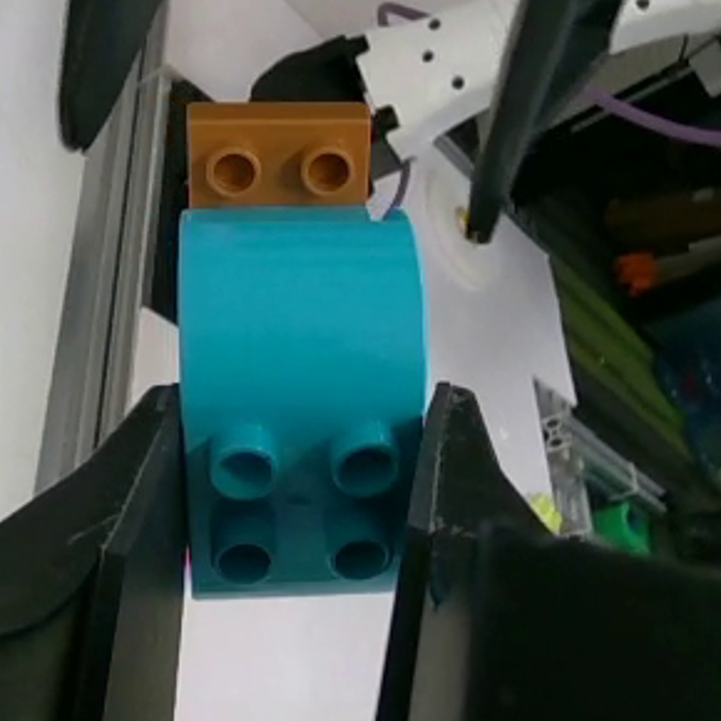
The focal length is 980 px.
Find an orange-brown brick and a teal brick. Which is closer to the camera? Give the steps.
Orange-brown brick: at (277, 155), depth ≈ 16.5 cm
Teal brick: at (299, 344), depth ≈ 12.7 cm
Depths: 12.7 < 16.5
Answer: teal brick
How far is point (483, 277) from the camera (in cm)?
97.8
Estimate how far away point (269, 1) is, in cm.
82.7
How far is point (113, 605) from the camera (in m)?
0.081
